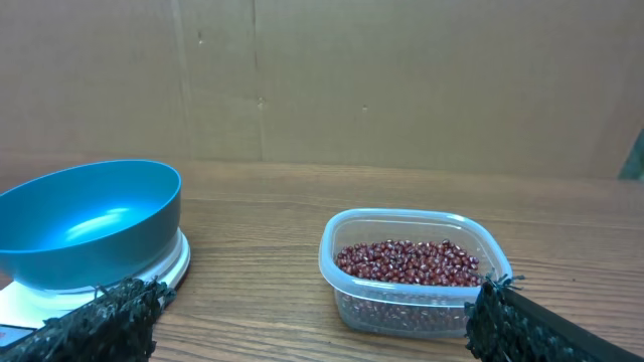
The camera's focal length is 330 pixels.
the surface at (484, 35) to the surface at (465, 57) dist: 4.1 centimeters.
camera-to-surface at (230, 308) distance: 31.9 centimeters.
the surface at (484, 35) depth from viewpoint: 51.2 centimeters.
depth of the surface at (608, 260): 38.1 centimeters.
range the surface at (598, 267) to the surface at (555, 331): 41.0 centimeters.
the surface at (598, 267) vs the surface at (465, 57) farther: The surface at (465, 57).
